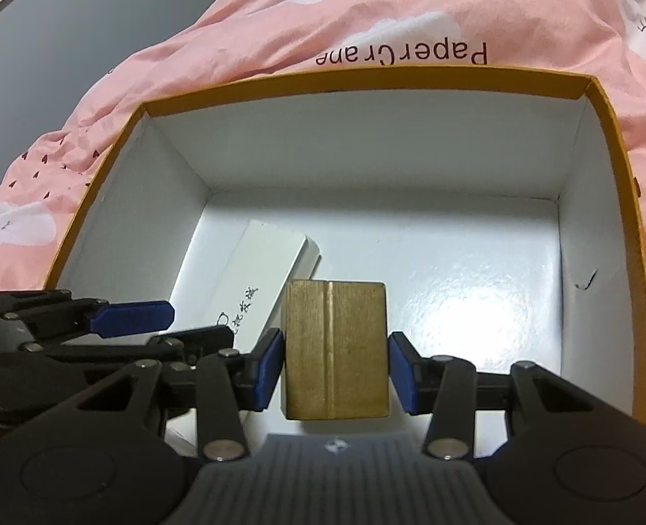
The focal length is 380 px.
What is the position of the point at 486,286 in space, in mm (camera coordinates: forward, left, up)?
(235, -106, -16)

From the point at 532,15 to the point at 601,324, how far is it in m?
0.285

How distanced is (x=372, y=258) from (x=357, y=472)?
0.727ft

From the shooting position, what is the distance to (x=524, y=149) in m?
0.204

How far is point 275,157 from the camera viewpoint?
10.83 inches

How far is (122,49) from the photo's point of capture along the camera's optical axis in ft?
4.027

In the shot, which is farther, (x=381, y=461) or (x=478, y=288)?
(x=478, y=288)

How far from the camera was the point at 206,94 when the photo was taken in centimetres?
22.6

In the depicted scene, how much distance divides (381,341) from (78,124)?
57.2 cm

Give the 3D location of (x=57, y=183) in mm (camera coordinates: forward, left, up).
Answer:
(420, 361, 102)

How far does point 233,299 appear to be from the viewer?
0.261m

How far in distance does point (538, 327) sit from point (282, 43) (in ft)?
1.278

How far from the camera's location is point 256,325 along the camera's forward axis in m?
0.244

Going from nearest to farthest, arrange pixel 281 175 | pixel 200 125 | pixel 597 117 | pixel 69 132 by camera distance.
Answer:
1. pixel 597 117
2. pixel 200 125
3. pixel 281 175
4. pixel 69 132

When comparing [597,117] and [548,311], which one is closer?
[597,117]

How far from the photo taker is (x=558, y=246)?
0.742ft

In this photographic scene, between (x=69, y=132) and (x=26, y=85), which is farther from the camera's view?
(x=26, y=85)

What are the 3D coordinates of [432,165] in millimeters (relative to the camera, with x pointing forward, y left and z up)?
(245, -74, 65)

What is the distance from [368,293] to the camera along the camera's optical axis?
14.7 centimetres

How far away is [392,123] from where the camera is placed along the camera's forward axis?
217 mm

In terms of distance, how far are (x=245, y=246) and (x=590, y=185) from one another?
0.232m

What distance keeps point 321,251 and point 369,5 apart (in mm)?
286

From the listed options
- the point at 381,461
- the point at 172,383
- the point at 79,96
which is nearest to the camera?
the point at 381,461
